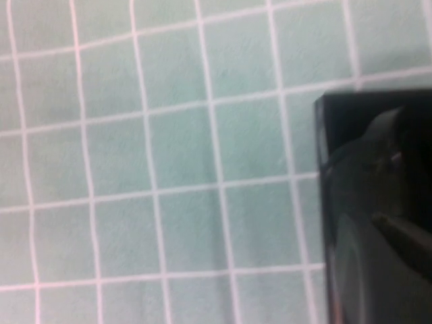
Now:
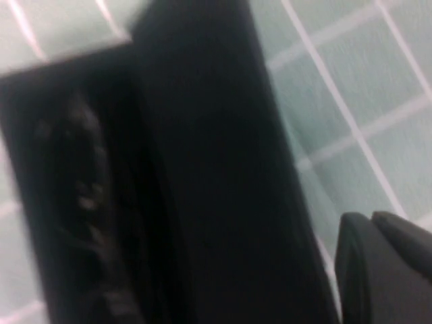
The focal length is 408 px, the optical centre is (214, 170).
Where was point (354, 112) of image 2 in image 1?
out of view
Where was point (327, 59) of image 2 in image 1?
out of view
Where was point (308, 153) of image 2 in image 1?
out of view
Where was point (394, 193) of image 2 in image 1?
out of view
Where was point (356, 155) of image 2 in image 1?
out of view
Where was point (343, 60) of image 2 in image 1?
out of view
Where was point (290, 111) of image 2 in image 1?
out of view
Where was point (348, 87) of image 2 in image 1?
out of view
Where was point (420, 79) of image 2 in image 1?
out of view
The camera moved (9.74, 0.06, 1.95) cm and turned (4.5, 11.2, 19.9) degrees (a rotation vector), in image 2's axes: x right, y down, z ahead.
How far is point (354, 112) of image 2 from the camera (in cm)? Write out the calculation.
Match in image 1: out of view, so can't triangulate
Depth: about 19.8 cm
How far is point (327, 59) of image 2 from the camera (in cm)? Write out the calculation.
Match in image 1: out of view, so can't triangulate
Depth: about 20.1 cm
